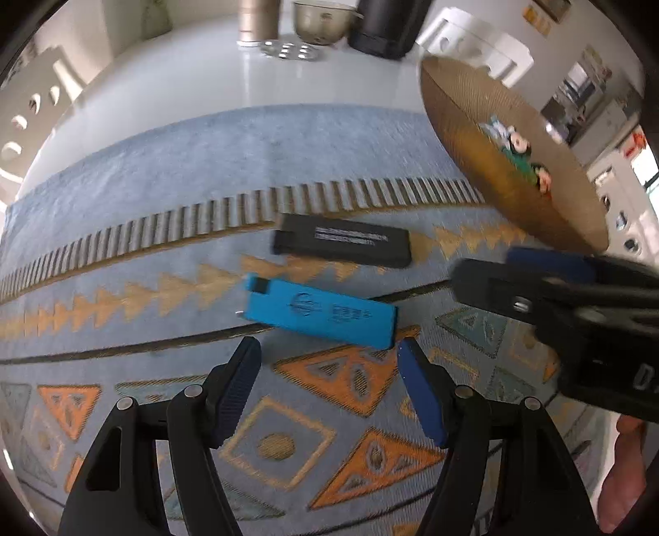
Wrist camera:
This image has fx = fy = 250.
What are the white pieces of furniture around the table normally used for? They are chairs, which people normally sit on.
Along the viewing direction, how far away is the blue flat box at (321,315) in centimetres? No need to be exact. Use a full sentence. The distance from the camera to the blue flat box at (321,315) is 12 cm.
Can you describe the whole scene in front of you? Your black gripper is reaching over a white table partly covered by a grey-blue cloth with triangles and diamonds on it. A small blue item and a small black item lie on the cloth, with a brown basket to the right and a few containers towards the back. White chairs stand around the table, and part of a person's hand shows at the right edge.
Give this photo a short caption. Gripper over a patterned tablecloth
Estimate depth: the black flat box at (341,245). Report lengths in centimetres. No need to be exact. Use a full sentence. The range from the camera to the black flat box at (341,245) is 14 cm.
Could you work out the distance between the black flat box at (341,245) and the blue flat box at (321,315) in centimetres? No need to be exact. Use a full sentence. Going straight from the black flat box at (341,245) to the blue flat box at (321,315) covers 4 cm.
